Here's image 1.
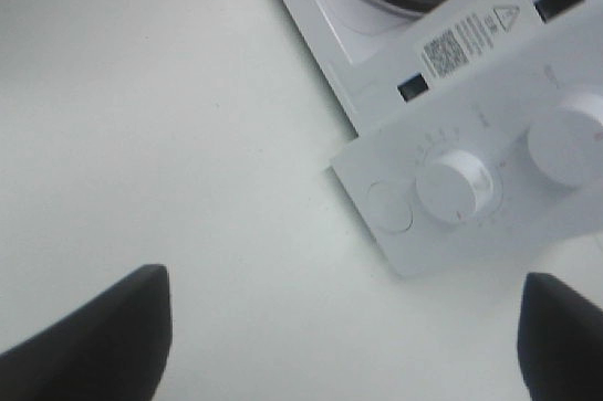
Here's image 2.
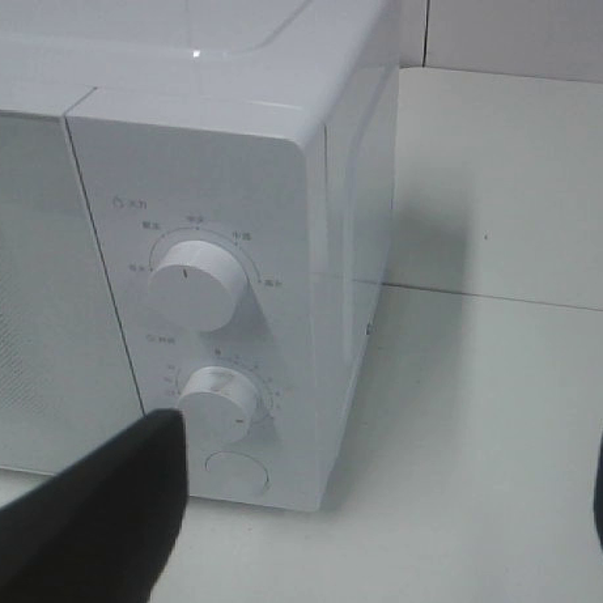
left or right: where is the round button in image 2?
left
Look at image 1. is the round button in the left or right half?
right
